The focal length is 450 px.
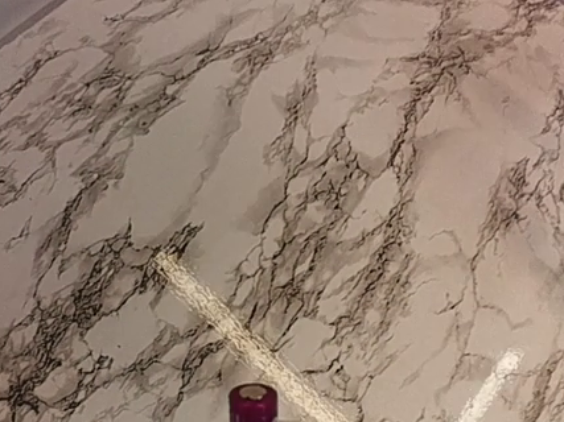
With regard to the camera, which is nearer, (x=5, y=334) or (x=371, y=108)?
(x=5, y=334)

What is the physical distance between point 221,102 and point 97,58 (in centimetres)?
14.2

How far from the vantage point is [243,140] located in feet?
1.215

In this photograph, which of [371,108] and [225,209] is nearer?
[225,209]

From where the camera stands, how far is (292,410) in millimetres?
289

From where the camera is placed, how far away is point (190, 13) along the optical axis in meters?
0.429

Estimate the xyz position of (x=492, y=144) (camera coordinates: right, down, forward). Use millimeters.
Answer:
(198, -64, 386)

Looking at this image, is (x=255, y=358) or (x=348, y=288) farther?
(x=348, y=288)

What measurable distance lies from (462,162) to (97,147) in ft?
1.055

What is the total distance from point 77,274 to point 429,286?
27.3 cm

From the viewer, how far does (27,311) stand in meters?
0.303

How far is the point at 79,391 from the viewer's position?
11.17 inches

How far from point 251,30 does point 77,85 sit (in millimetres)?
179

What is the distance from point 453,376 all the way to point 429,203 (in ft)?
0.460

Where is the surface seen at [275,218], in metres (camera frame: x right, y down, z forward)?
(-0.005, 0.006, 0.345)

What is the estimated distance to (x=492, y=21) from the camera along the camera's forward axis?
456 mm

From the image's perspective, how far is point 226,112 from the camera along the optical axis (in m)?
0.380

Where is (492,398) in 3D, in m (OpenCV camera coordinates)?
(0.164, 0.142, 0.298)

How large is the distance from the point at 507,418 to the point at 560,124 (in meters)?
0.299

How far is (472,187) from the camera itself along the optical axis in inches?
14.42

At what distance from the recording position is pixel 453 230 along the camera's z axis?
35.0 cm
